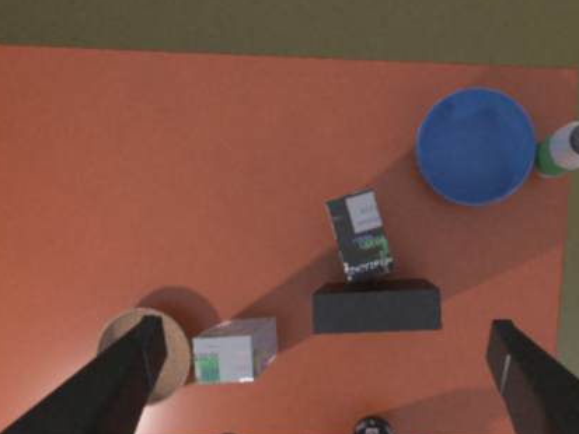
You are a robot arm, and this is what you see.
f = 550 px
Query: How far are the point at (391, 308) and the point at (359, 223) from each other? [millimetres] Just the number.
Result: 88
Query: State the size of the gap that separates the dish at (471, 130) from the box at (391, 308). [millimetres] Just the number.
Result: 86
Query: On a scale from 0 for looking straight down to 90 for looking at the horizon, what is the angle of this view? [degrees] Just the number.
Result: 10
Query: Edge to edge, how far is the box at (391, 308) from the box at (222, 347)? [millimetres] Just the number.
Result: 61
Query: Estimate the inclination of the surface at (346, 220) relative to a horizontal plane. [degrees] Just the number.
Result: 0
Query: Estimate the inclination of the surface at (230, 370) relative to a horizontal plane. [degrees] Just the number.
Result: 0
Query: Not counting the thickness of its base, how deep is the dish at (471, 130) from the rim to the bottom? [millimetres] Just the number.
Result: 32
